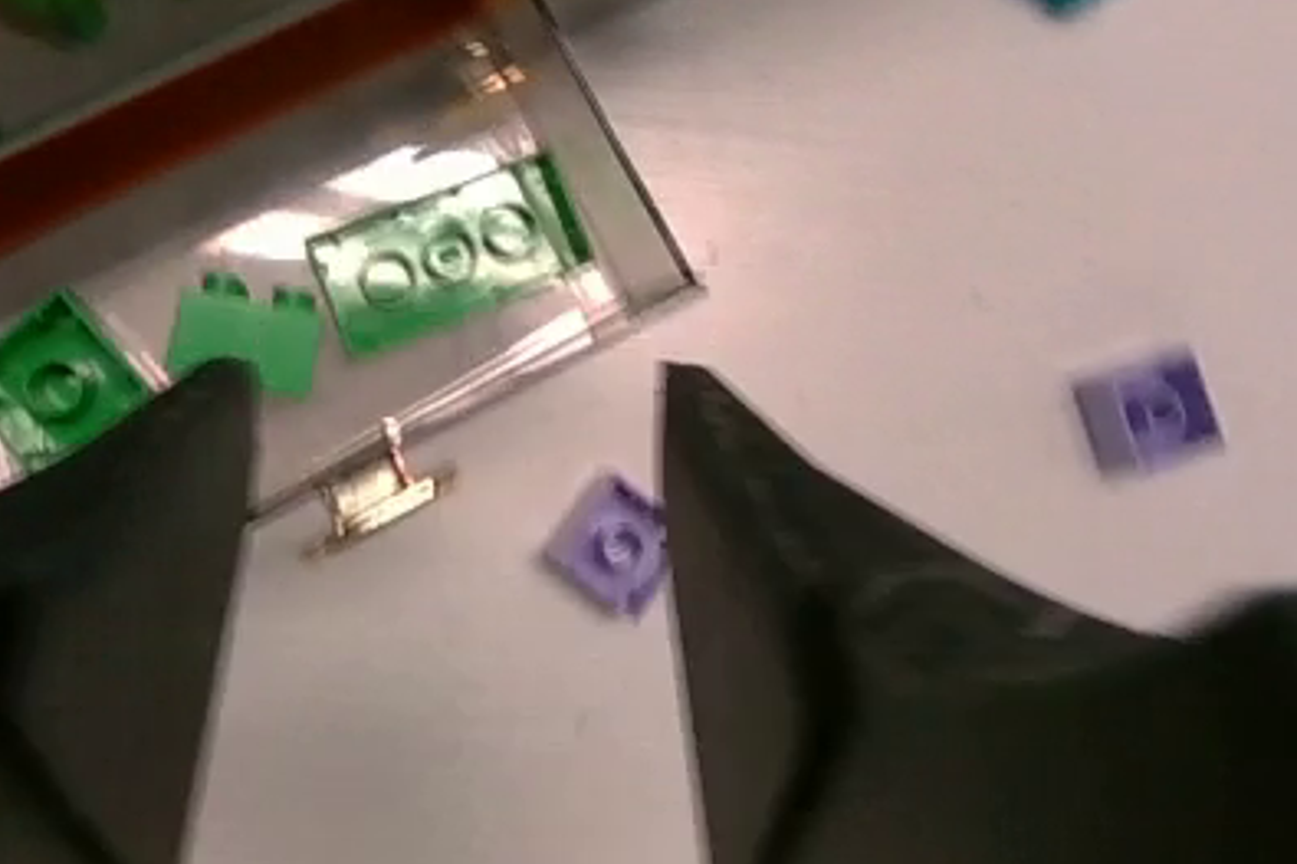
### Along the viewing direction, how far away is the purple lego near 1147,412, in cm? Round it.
41 cm

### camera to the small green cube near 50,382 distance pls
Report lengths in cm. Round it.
29 cm

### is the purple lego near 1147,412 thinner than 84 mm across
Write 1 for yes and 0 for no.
1

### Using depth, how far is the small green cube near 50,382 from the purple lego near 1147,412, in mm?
329 mm

